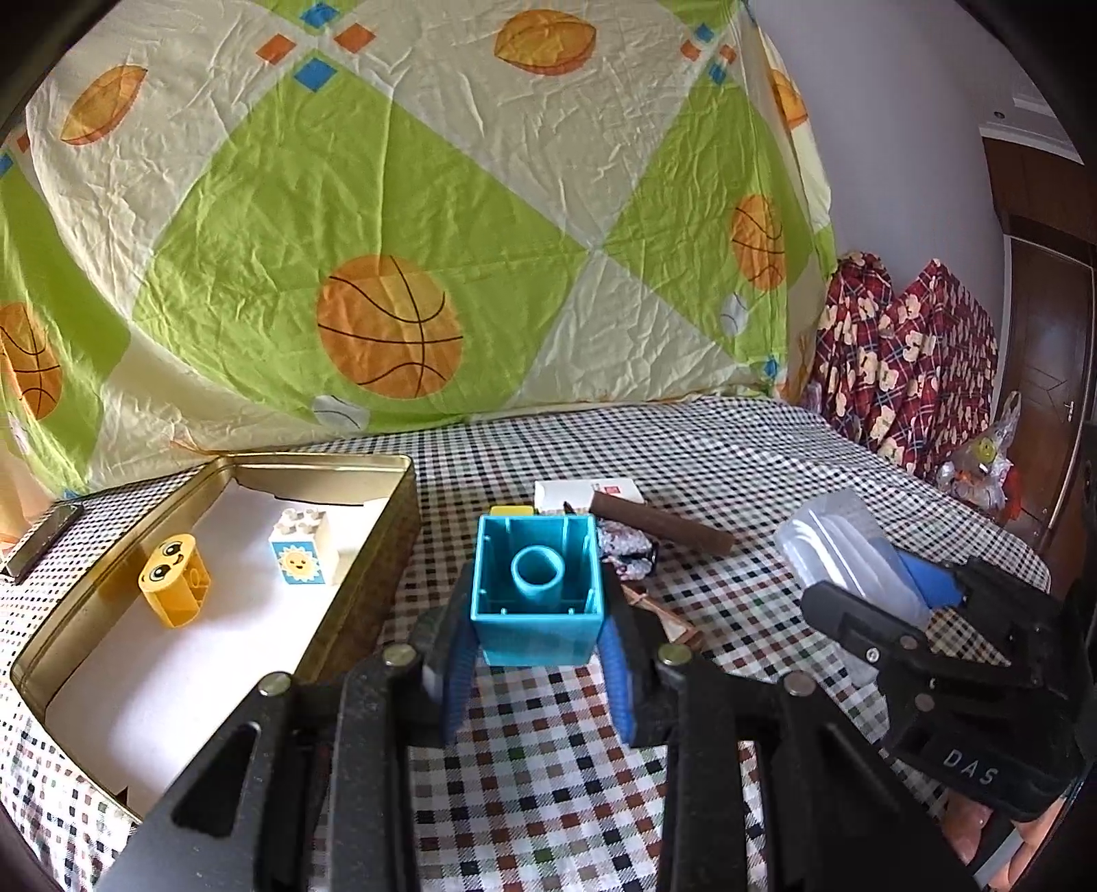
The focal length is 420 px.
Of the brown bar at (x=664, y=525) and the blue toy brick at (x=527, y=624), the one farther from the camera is the brown bar.
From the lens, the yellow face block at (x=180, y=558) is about 19.0 centimeters away.
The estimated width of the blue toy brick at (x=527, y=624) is 3.2 centimeters.
